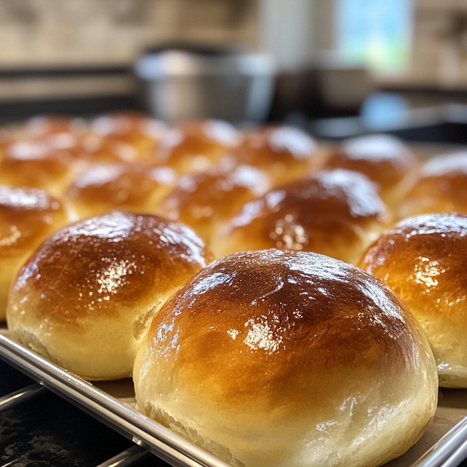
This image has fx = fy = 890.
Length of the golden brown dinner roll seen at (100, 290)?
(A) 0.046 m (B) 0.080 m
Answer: B
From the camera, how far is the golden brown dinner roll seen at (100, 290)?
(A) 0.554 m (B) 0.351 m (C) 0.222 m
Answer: B
